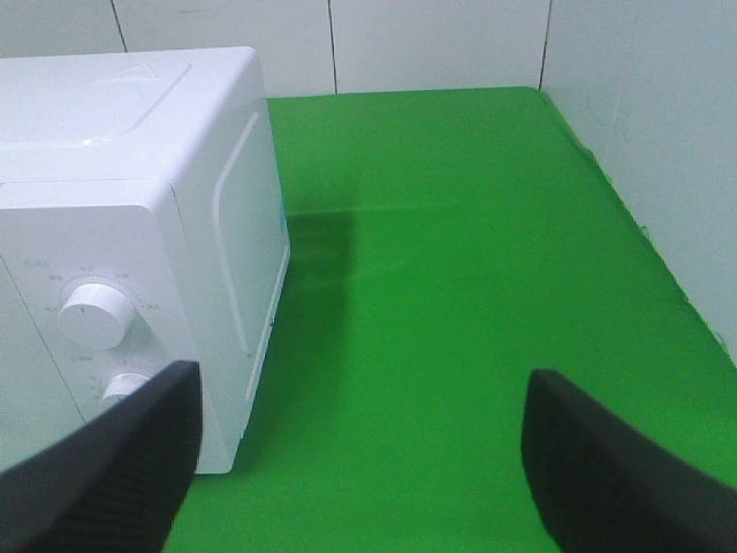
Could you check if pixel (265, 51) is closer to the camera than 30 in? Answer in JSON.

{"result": false}

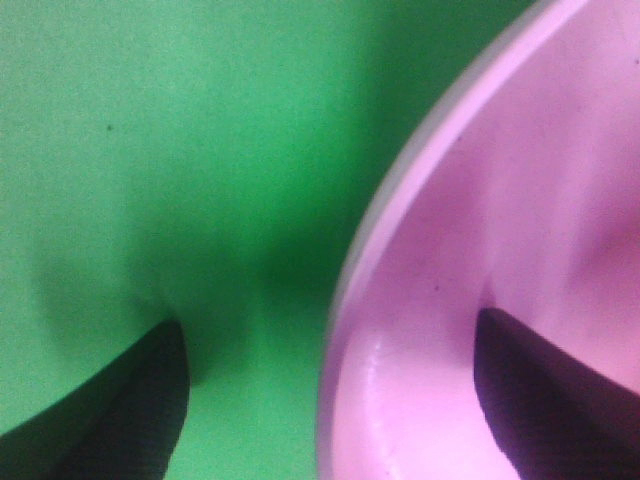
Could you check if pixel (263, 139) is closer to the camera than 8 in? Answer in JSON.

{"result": true}

